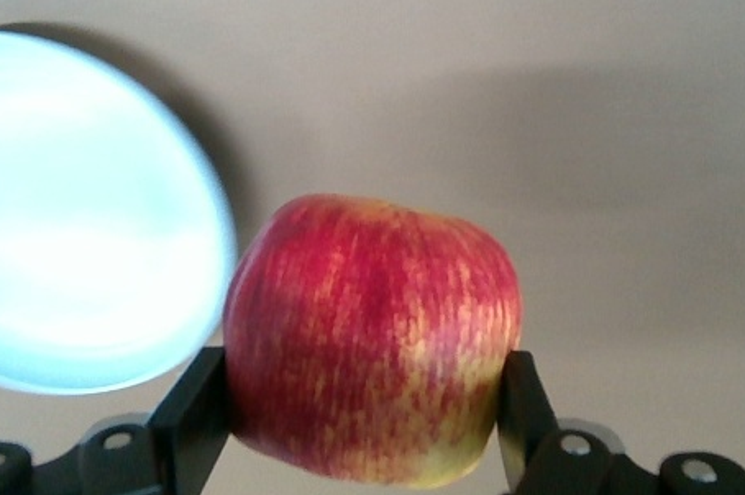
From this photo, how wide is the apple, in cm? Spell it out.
six centimetres
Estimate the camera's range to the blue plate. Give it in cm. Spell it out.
thirty-two centimetres
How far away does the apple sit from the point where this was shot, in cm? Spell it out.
twelve centimetres
